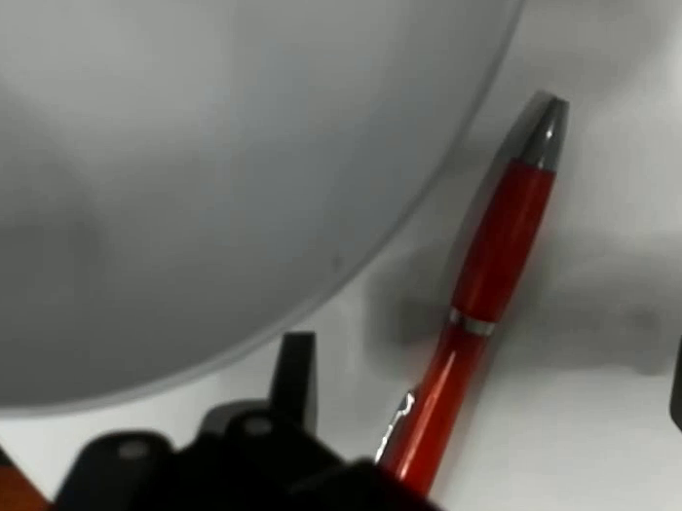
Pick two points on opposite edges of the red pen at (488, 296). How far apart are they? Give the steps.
Real size ≈ 1.3 cm
Endpoints: (456, 283), (507, 304)
Apparent size = √((507 − 456)² + (304 − 283)²) = 55 px
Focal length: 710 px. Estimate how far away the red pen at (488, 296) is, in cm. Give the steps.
Distance from the camera = focal length × real size ÷ apparent size = 710 × 1.3 ÷ 55 = 16.8 cm
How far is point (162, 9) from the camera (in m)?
0.152
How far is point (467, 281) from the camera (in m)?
0.171
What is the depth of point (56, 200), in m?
0.156
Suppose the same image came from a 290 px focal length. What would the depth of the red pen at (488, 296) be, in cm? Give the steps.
Distance from the camera = focal length × real size ÷ apparent size = 290 × 1.3 ÷ 55 = 6.9 cm
